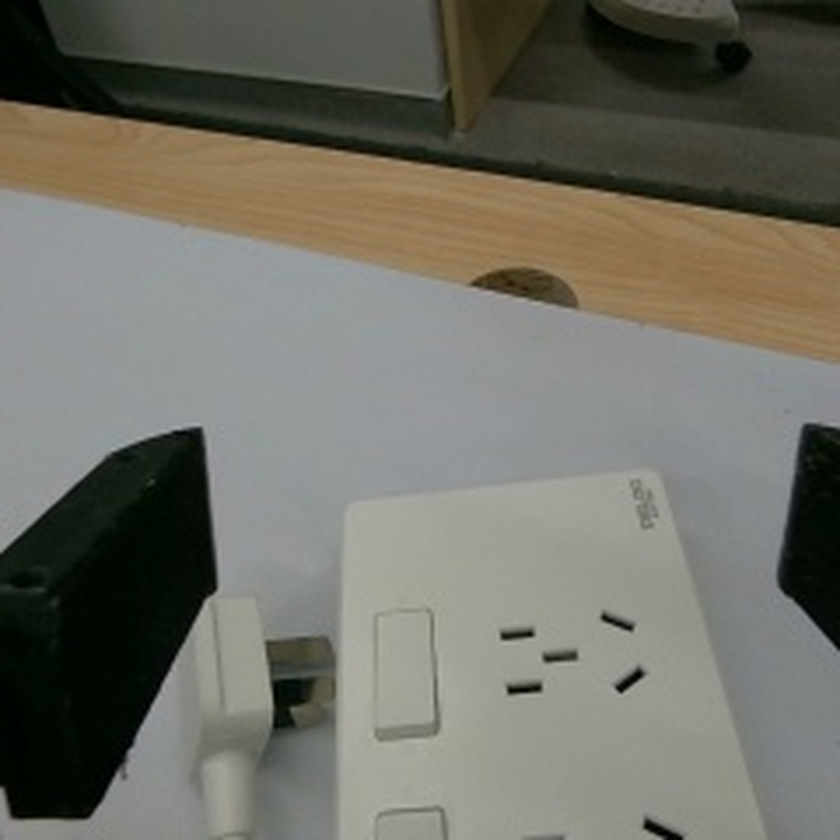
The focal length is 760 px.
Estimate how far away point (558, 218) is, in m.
0.345
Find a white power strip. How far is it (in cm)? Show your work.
Position in the image: (533, 722)
Edges: (341, 656), (712, 656)
Size in pixels = 712 − 341 = 371 px
Real size ≈ 8.4 cm
Depth = focal length × real size ÷ size in pixels = 760 × 8.4 ÷ 371 = 17.2 cm
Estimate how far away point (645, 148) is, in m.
1.437
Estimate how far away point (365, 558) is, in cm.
19.3
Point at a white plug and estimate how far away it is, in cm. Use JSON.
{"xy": [225, 666], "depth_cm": 16.8}
